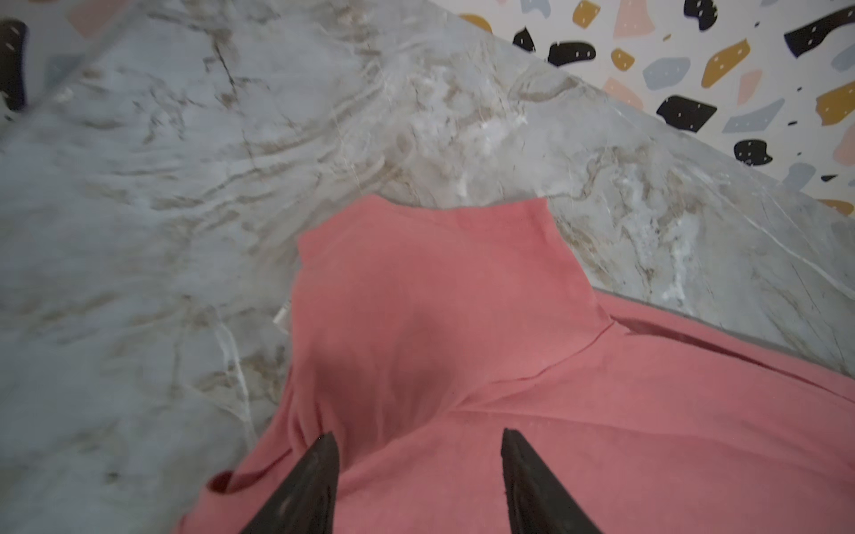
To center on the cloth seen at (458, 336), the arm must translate right.
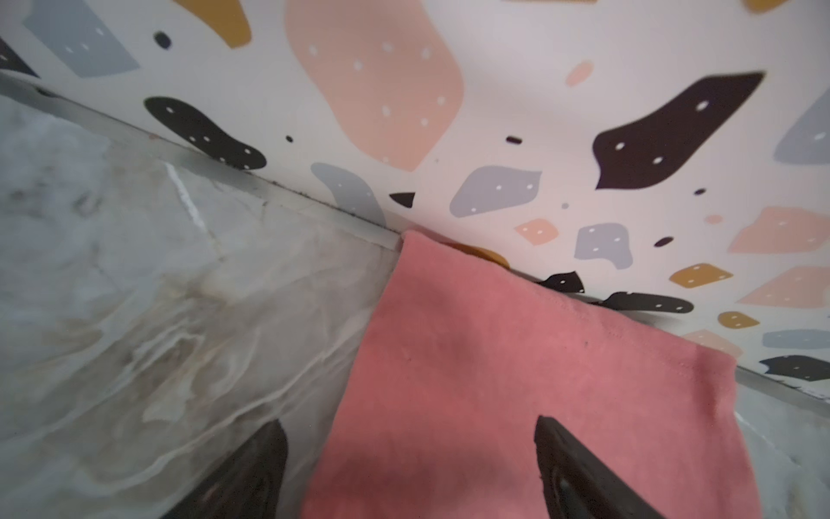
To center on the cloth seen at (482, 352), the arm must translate right.
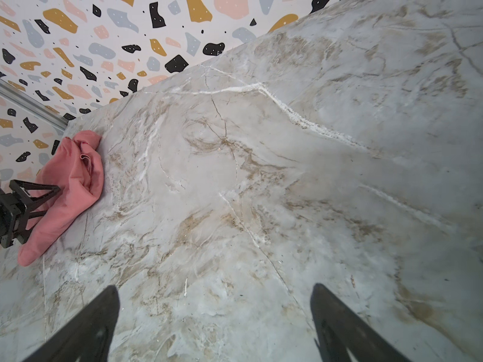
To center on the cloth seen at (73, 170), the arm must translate left.
